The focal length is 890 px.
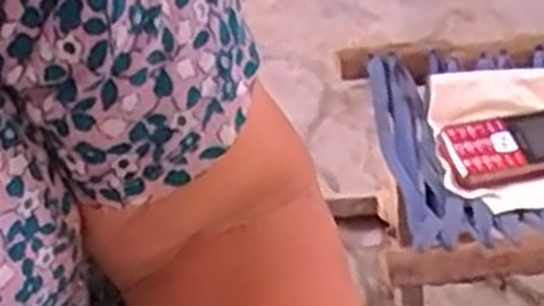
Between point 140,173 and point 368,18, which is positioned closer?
point 140,173

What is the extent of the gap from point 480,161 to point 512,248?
77 mm

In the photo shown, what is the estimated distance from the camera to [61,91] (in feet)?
0.84

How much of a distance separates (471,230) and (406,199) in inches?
2.13

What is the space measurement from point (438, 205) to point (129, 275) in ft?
1.23

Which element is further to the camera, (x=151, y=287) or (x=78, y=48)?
(x=151, y=287)

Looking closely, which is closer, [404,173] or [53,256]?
[53,256]

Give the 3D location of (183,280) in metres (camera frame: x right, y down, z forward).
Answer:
(-0.032, 0.047, 0.324)

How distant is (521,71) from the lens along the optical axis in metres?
0.73

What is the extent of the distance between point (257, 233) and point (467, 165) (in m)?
0.39

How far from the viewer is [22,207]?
0.27 m

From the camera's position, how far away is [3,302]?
0.27 metres

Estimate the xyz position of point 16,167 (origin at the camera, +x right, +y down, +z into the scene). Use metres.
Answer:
(-0.076, 0.004, 0.260)

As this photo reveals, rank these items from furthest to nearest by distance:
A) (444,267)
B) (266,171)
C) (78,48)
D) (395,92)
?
1. (395,92)
2. (444,267)
3. (266,171)
4. (78,48)

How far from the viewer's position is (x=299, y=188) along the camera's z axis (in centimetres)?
33.0

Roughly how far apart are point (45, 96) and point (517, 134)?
0.51m

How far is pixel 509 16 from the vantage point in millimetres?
1128

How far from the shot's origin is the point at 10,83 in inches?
9.91

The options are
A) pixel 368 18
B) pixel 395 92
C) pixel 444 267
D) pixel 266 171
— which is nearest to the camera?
pixel 266 171

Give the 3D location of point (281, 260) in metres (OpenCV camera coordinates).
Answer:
(0.003, 0.039, 0.321)

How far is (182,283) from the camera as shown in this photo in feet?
1.06

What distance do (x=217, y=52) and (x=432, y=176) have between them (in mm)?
424

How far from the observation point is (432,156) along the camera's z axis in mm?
696
